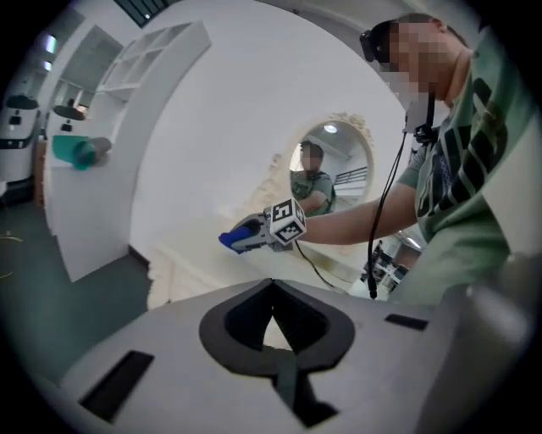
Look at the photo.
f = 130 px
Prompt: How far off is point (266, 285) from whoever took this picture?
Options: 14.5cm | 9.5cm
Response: 9.5cm

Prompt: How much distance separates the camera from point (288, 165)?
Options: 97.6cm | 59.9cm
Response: 59.9cm

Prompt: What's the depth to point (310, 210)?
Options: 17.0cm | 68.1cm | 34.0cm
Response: 68.1cm

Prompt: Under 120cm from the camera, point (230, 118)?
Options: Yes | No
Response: Yes

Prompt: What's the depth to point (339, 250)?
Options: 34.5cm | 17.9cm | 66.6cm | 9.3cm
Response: 66.6cm

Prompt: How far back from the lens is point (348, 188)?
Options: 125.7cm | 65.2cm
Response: 65.2cm

